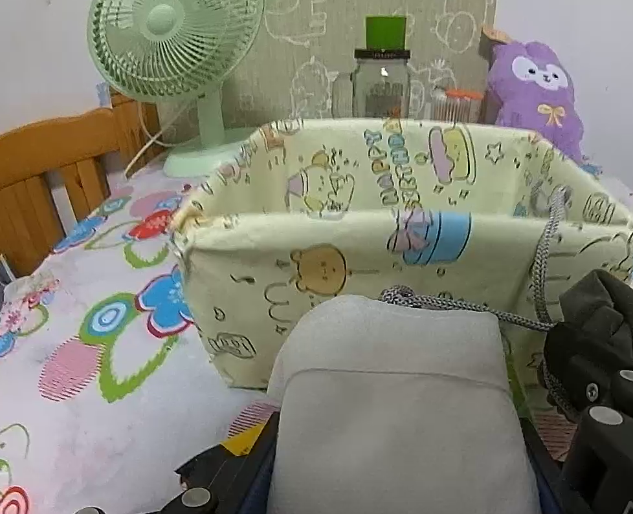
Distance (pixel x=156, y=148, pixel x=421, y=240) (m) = 0.634
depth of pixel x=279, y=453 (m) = 0.087
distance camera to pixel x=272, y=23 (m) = 0.560
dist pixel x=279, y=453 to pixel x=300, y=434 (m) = 0.007
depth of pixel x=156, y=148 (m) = 0.648
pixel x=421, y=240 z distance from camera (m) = 0.135
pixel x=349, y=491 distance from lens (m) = 0.076
